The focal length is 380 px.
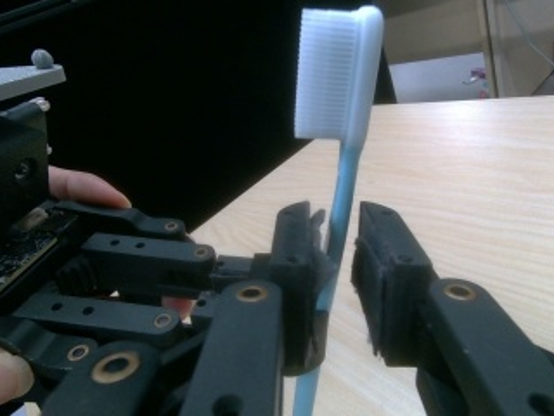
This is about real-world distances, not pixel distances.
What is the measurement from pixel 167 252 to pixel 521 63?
185.4cm

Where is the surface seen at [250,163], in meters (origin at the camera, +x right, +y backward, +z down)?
(-0.097, -1.399, -0.163)

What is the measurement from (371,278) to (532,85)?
1.972 metres

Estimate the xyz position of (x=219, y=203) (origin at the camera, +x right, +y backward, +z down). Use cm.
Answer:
(-20.2, -133.7, -1.5)

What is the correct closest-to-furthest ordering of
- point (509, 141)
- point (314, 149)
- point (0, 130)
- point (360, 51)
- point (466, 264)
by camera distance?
1. point (360, 51)
2. point (0, 130)
3. point (466, 264)
4. point (509, 141)
5. point (314, 149)

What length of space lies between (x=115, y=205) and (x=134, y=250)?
0.101 feet

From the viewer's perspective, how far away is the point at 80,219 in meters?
0.152

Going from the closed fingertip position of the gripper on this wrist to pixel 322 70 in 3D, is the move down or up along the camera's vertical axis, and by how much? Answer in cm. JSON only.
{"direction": "up", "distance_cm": 4.2}

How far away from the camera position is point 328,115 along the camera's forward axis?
0.312 ft

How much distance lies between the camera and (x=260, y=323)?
0.063 metres

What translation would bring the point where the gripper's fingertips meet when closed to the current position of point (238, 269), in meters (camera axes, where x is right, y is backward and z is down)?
(-0.029, -0.021, 0.013)

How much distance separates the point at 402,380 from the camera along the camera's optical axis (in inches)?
8.67

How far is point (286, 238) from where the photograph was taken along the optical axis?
8.7 cm

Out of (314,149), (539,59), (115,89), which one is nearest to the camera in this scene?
(314,149)

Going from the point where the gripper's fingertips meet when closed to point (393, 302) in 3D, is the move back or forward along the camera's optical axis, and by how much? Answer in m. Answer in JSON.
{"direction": "back", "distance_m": 0.037}

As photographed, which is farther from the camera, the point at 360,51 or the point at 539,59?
the point at 539,59

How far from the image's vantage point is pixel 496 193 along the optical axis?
0.319 metres

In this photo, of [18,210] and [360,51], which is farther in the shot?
[18,210]

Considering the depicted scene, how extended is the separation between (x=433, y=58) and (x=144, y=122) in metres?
1.314

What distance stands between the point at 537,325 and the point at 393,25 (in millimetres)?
1818

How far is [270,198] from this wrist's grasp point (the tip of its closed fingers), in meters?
0.381

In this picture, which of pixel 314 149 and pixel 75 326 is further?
pixel 314 149

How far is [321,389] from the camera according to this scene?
23.9 cm

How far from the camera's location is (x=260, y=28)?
52.55 inches

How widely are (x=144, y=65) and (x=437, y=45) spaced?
1.256 meters

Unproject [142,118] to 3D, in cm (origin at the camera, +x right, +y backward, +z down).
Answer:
(-39.0, -112.2, -26.0)

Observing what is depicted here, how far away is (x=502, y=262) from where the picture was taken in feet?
0.845
